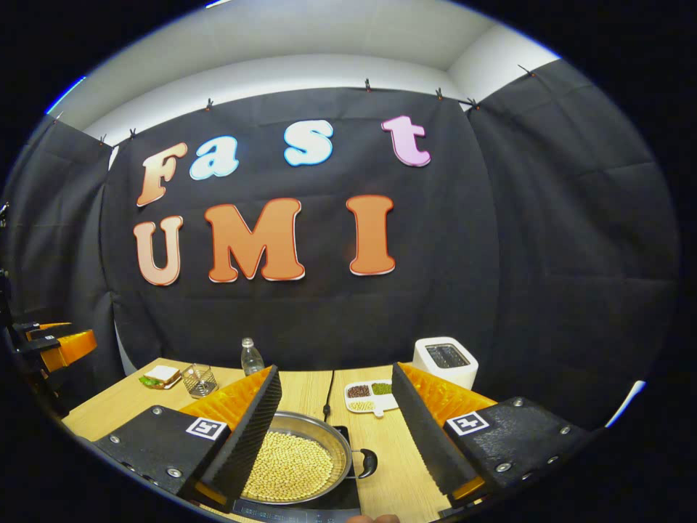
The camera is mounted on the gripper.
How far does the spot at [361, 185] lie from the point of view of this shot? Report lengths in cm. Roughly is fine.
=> That's 81 cm.
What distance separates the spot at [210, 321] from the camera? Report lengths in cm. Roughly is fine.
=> The depth is 77 cm.
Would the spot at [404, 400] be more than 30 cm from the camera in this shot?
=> nope
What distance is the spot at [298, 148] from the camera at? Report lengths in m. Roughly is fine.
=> The spot at [298, 148] sits about 0.80 m away.
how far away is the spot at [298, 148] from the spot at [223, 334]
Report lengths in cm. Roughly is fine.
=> Just about 88 cm.
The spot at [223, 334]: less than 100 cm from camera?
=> yep
